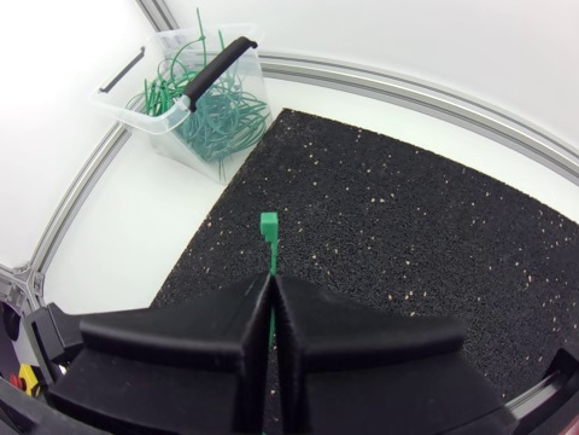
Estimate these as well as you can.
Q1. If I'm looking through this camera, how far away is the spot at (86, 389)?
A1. 26 millimeters

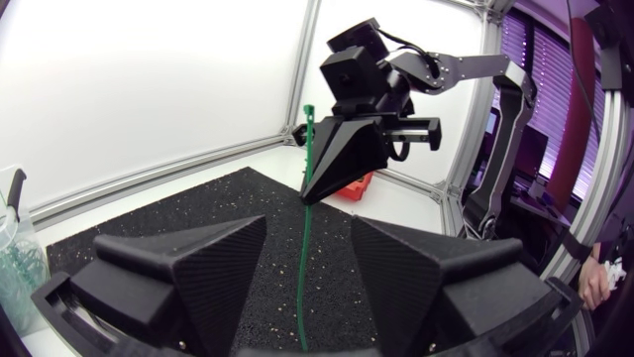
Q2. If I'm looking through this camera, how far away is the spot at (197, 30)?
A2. 464 millimeters

